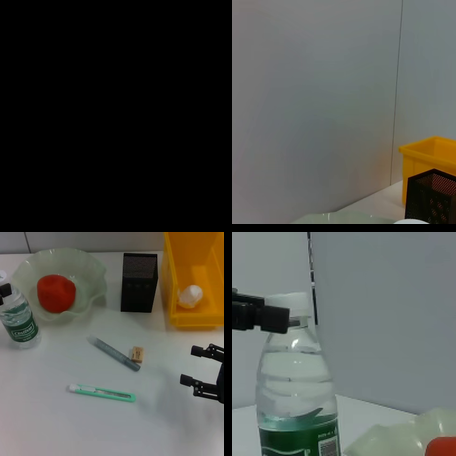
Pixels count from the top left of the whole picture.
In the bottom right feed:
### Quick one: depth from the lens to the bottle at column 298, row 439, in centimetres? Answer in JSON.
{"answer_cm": 47.2}

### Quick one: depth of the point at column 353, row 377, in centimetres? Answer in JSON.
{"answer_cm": 95.6}

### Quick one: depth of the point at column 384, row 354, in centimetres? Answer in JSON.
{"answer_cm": 88.9}

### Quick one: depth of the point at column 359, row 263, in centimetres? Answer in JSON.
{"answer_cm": 90.6}

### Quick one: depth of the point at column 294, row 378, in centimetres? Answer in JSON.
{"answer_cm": 47.6}

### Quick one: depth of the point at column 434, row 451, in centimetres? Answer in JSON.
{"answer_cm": 50.6}

